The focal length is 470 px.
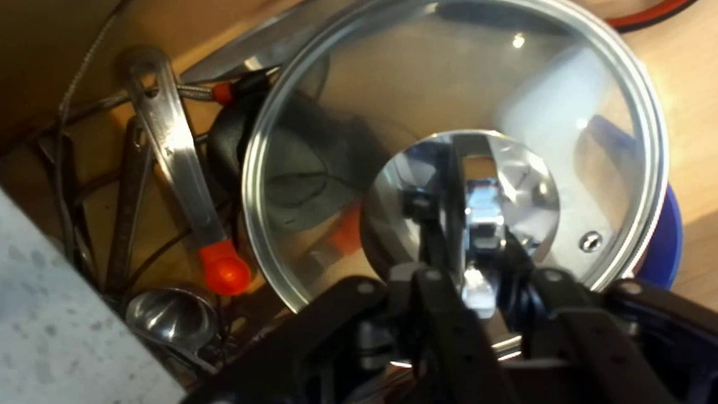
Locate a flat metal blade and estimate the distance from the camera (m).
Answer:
(266,44), 0.190 m

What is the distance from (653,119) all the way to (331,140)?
0.12m

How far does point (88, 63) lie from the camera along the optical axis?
183 mm

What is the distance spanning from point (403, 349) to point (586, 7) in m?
0.16

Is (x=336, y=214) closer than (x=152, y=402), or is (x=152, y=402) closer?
(x=152, y=402)

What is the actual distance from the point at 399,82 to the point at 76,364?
5.03 inches

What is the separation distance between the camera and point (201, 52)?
0.20m

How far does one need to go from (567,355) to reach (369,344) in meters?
0.05

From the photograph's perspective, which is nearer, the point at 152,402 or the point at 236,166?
the point at 152,402

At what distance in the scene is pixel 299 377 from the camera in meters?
0.09

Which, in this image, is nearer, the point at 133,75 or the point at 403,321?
the point at 403,321

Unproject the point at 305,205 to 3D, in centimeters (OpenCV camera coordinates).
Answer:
(-2.2, 0.2, 18.9)

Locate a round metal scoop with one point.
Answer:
[172,319]

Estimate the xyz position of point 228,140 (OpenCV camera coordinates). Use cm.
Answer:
(-5.4, -2.6, 19.7)

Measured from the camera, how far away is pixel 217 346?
0.24 m

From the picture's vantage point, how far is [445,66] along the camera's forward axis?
167mm

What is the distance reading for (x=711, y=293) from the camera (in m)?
0.23

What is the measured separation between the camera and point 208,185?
211mm

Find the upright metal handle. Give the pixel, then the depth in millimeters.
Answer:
(484, 202), 137 millimeters

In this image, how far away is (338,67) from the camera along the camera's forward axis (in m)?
0.17
